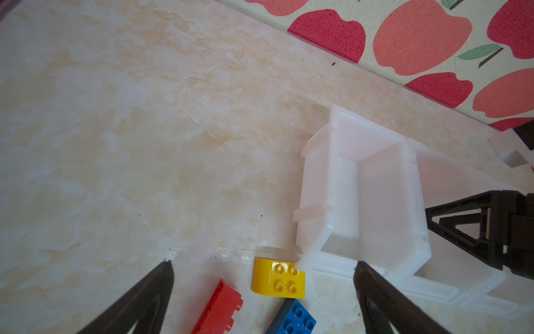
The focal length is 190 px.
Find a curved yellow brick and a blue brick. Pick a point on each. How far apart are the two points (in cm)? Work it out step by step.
Curved yellow brick: pixel (277, 280), depth ~ 20.1 cm
Blue brick: pixel (293, 320), depth ~ 19.3 cm
Offset in the image plane ~ 3.9 cm
Depth offset = 20.1 - 19.3 = 0.8 cm
Straight-line distance = sqrt(offset in the image plane**2 + depth offset**2) = sqrt(3.9**2 + 0.8**2) = 4.0 cm
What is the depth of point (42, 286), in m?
0.159
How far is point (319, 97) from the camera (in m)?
0.345
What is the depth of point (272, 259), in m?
0.226
